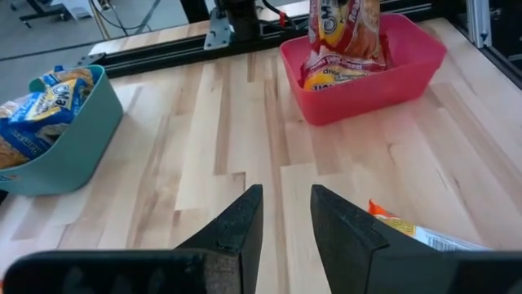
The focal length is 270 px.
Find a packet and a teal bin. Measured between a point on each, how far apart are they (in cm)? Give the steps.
Packet: pixel (347, 56), depth ≈ 34.2 cm
Teal bin: pixel (57, 172), depth ≈ 32.6 cm
Offset in the image plane ≈ 39.5 cm
Depth offset = 34.2 - 32.6 = 1.6 cm
Straight-line distance = sqrt(offset in the image plane^2 + depth offset^2) = sqrt(39.5^2 + 1.6^2) = 39.5 cm
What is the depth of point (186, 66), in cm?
52.0
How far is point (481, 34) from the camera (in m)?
0.400
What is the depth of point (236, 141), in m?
0.370
